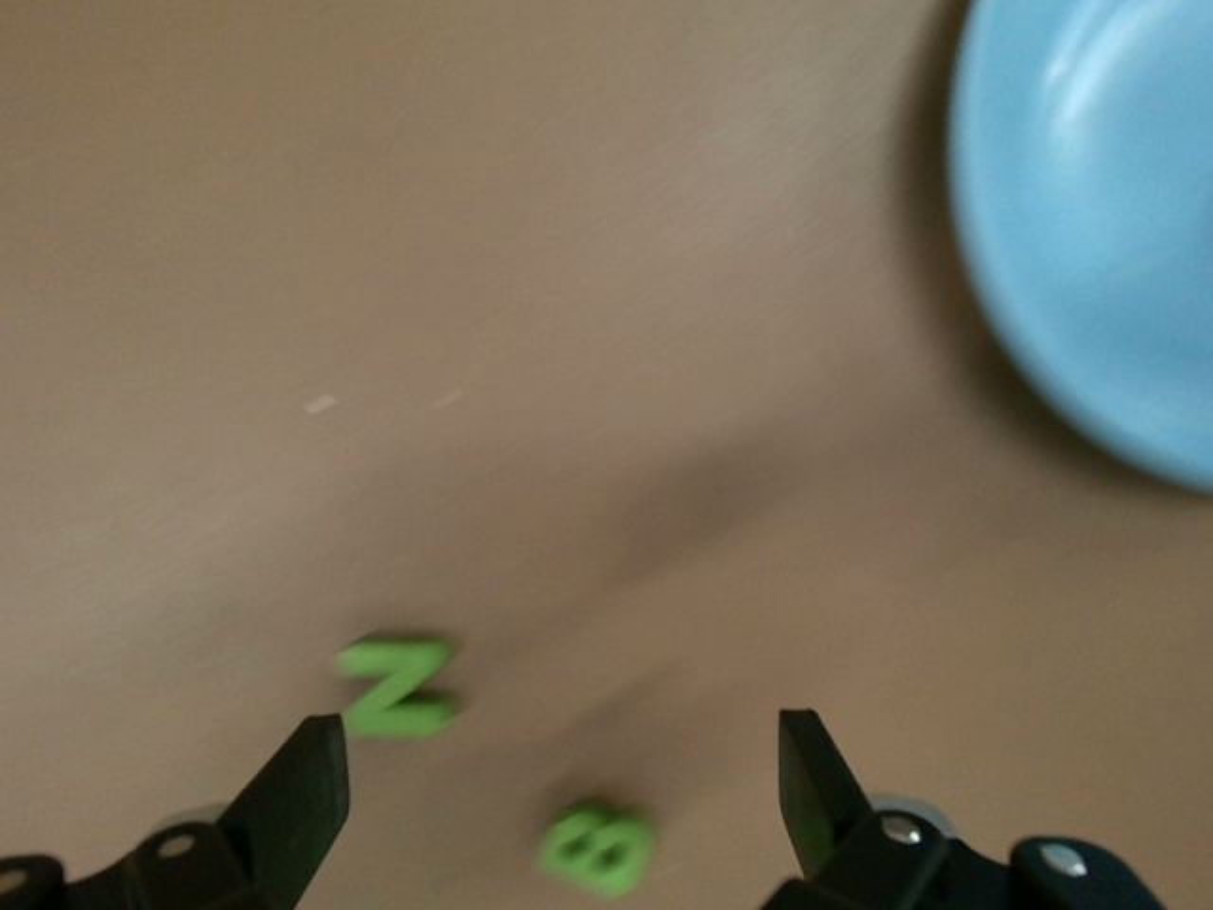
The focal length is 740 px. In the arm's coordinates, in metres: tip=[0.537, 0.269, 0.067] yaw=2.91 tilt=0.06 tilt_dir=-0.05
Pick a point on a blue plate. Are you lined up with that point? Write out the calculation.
Blue plate: pixel (1081, 141)
Spot straight below the gripper: (588, 614)
Offset right in the image ≈ 0.143 m
Offset up in the image ≈ 0.142 m
Image right, in the arm's axes = (cos(yaw), sin(yaw)) = (cos(2.91), sin(2.91)) = (-0.973, 0.230)
Image up, in the arm's axes = (-sin(yaw), cos(yaw)) = (-0.230, -0.973)
Move = offset right × image right + offset up × image up = 0.143 × (-0.973, 0.230) + 0.142 × (-0.230, -0.973) = (-0.172, -0.105) m
Goal = tip + move = (0.537, 0.269) + (-0.172, -0.105) = (0.365, 0.164) m
Length of the move = √((-0.172)² + (-0.105)²) = 0.202 m
Lined up (within 0.02 m)? 0.202 ≥ 0.02, so no
